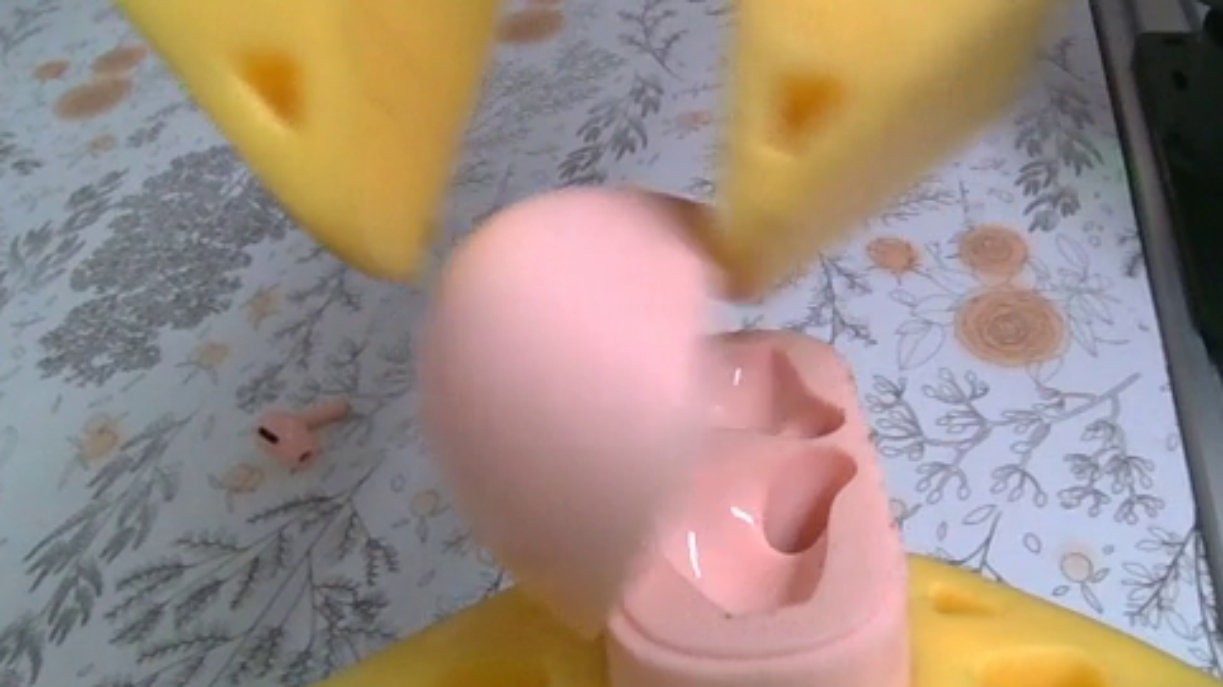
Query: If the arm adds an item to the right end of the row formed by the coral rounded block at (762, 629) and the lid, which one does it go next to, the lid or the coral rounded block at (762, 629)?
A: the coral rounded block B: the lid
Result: A: the coral rounded block
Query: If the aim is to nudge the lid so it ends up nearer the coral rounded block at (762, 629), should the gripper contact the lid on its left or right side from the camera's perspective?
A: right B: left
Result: B: left
